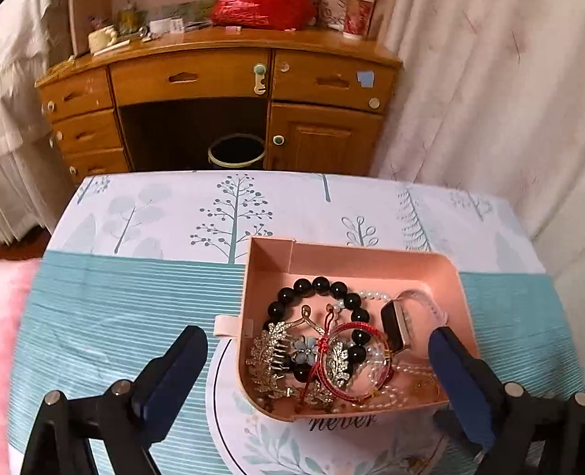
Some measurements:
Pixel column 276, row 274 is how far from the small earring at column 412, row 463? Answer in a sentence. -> distance from the small earring at column 412, row 463 to pixel column 276, row 274 is roughly 19.9 cm
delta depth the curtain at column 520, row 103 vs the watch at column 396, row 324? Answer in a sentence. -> Measured from the camera, the curtain at column 520, row 103 sits behind the watch at column 396, row 324 by 11.6 cm.
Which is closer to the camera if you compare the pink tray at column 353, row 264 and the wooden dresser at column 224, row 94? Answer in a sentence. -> Between the pink tray at column 353, row 264 and the wooden dresser at column 224, row 94, the lens is nearest to the pink tray.
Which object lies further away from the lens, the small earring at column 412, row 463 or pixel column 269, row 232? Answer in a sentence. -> Comparing pixel column 269, row 232 and the small earring at column 412, row 463, the more distant object is pixel column 269, row 232.
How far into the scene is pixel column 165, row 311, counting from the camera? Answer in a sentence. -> The image puts pixel column 165, row 311 at a depth of 21.8 cm.
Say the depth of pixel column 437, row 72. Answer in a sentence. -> From where the picture was taken, pixel column 437, row 72 is about 48.3 cm away.
